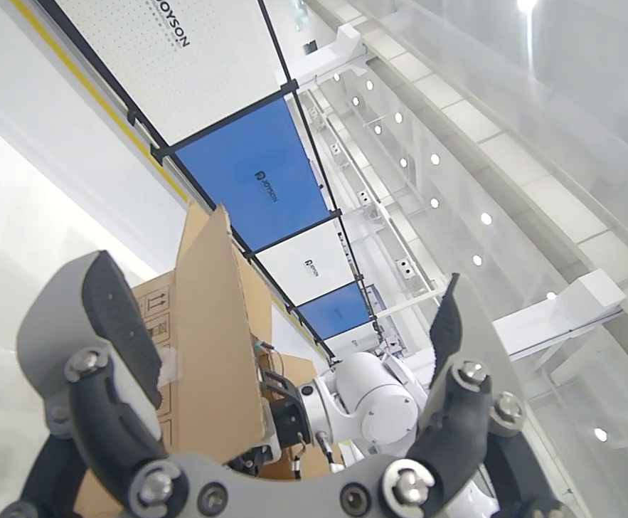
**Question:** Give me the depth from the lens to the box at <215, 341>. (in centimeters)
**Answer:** approx. 26.3 centimeters

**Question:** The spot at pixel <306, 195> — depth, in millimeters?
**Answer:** approx. 3178 millimeters

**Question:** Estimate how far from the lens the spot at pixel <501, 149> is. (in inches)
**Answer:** approx. 330.8 inches

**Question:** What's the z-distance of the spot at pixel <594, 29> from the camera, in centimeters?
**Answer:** approx. 652.6 centimeters

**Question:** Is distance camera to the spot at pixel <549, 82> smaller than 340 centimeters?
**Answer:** no

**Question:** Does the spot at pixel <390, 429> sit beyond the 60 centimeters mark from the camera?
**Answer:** no

